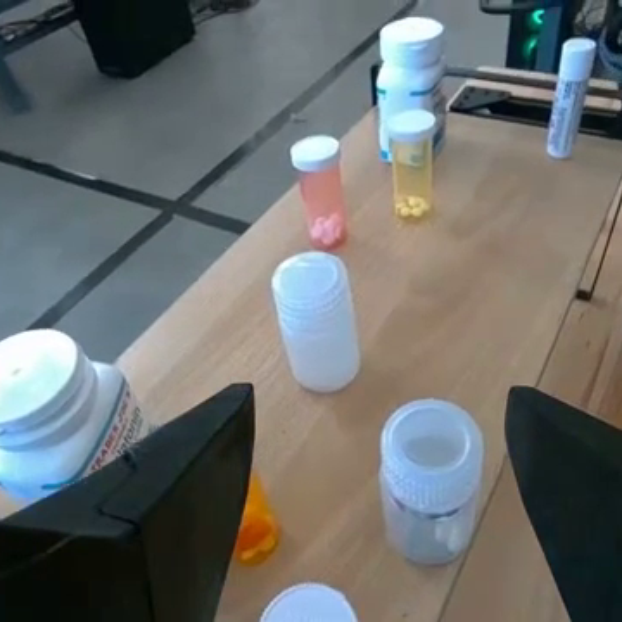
1. What tool-frame translation puts the tip on the seemingly orange bottle at 258,534 in inches?
left by 1.6 inches, then down by 3.7 inches, then forward by 2.9 inches
2. Would the gripper have to move left or right to meet the small yellow vial at 412,126?
right
3. Say the move that gets the fingers lined up with the white vial at 431,443. [inches]
right by 0.7 inches, then down by 1.5 inches
4. Which way, up or down in the wrist camera picture, should the jaws move so they point straight at the small yellow vial at 412,126?
up
5. For alignment with the white bottle at 47,403, what lateral step should the arm take in inches?
left by 4.0 inches
6. How far forward until the jaws are level with the small yellow vial at 412,126 in inches?
~9.2 inches
